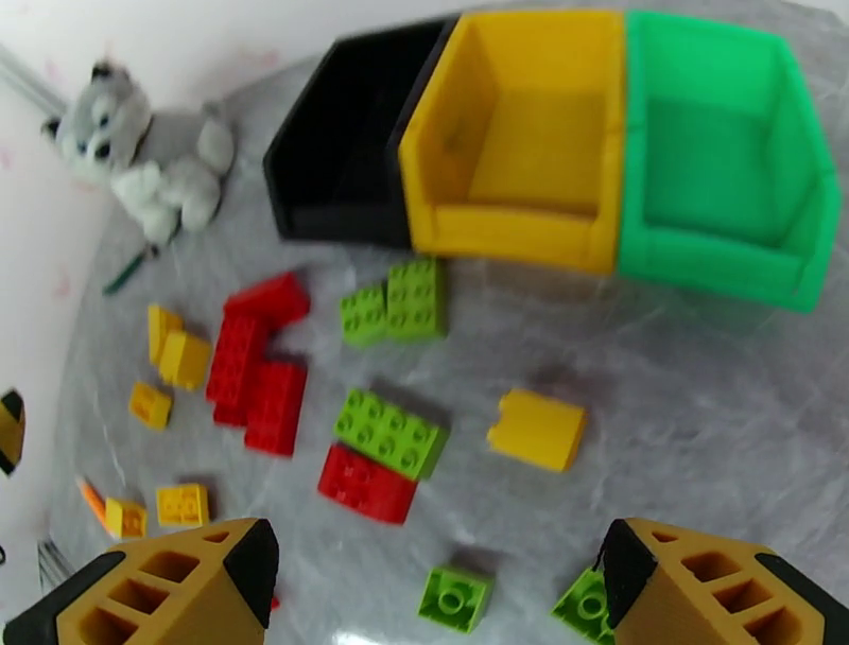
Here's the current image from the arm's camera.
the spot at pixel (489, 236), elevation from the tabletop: 35 mm
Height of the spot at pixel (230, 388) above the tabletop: 41 mm
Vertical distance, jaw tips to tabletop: 152 mm
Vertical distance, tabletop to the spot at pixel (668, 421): 0 mm
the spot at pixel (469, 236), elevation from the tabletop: 35 mm
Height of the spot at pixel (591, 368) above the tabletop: 0 mm
